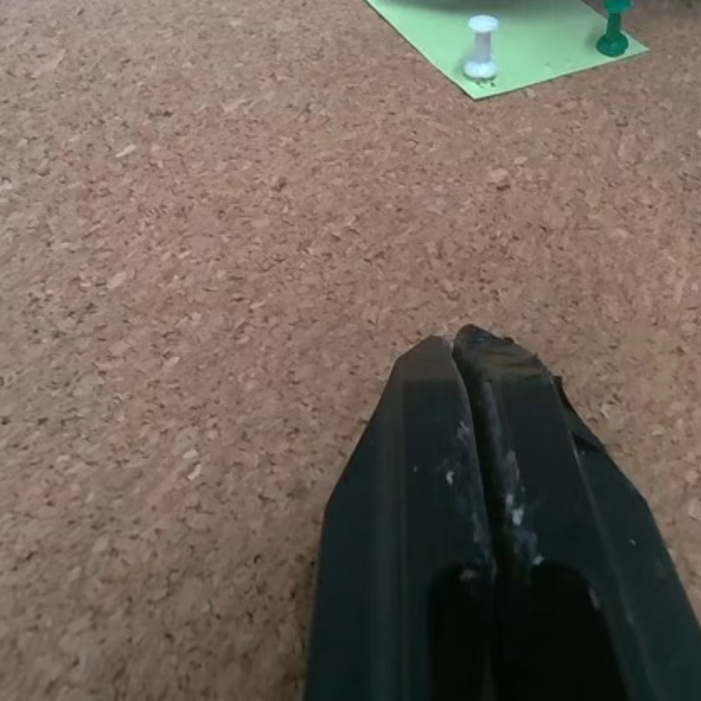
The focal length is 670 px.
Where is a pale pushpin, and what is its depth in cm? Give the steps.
Position in the image: (479, 68)
Edges: (481, 16), (481, 80)
Size in the image = 80 - 16 = 64 px
Physical size ≈ 1.4 cm
Distance = focal length * physical size / size in the image = 670 * 1.4 / 64 = 14.7 cm
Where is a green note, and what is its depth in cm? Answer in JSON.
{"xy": [546, 36], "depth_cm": 16.7}
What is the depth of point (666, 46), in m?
0.166
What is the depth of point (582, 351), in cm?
10.9
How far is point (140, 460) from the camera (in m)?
0.096
